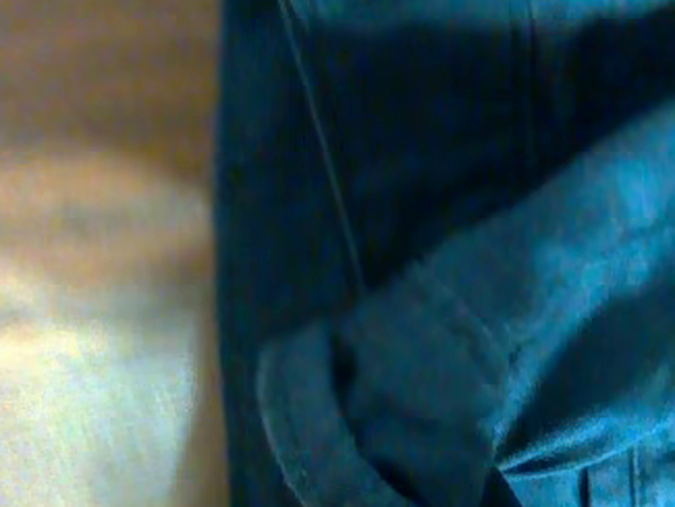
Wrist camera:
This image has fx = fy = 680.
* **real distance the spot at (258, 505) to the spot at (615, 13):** 0.128 m
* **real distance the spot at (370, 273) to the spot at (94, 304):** 0.053 m
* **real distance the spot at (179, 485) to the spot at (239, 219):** 0.061 m
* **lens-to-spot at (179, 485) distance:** 0.152 m
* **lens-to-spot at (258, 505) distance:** 0.145 m
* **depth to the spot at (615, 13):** 0.135 m
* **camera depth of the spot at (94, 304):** 0.137 m
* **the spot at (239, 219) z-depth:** 0.134 m
